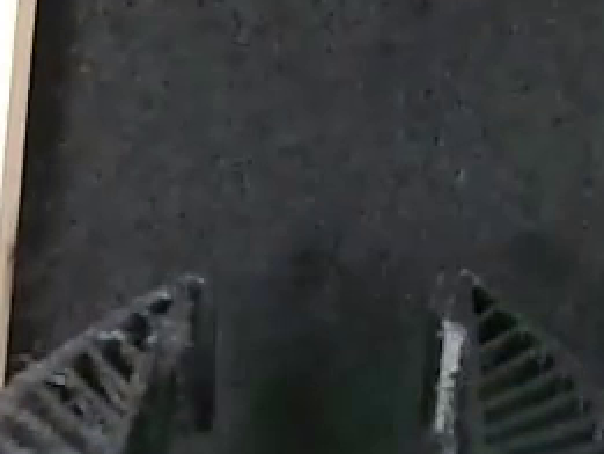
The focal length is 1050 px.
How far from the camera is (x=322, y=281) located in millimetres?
151

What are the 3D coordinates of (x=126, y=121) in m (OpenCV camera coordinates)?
(-0.025, -0.015, 0.150)

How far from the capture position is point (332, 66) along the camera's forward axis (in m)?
0.15

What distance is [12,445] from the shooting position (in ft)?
0.33

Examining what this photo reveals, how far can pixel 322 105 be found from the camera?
0.15 m

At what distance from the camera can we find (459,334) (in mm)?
120

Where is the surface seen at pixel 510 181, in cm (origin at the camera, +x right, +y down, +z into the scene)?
(3.0, -0.7, 15.1)

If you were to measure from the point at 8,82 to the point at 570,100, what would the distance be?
0.08m

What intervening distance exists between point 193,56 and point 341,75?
0.02 metres

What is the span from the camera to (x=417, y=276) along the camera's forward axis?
15.0 centimetres

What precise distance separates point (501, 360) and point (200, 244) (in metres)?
0.05

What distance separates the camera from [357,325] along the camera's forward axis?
151 millimetres

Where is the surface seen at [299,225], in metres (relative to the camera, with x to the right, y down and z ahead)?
(0.000, 0.000, 0.151)

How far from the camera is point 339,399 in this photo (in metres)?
0.15

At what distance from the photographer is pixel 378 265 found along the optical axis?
15.1 cm

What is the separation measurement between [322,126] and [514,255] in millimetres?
33

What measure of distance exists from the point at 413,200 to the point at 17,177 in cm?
5.6

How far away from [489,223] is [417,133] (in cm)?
1.6
